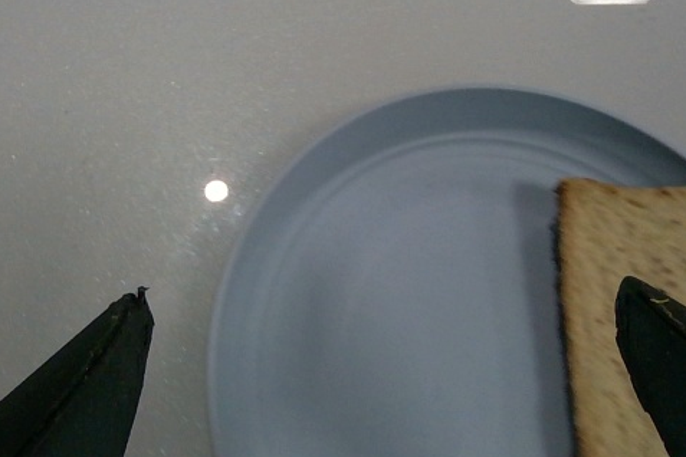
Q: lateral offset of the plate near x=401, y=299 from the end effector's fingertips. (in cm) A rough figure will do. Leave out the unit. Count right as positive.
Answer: 2
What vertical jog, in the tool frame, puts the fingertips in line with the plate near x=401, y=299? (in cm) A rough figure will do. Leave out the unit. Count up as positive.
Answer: -8
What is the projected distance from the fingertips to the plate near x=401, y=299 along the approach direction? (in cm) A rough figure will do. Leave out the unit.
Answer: 8
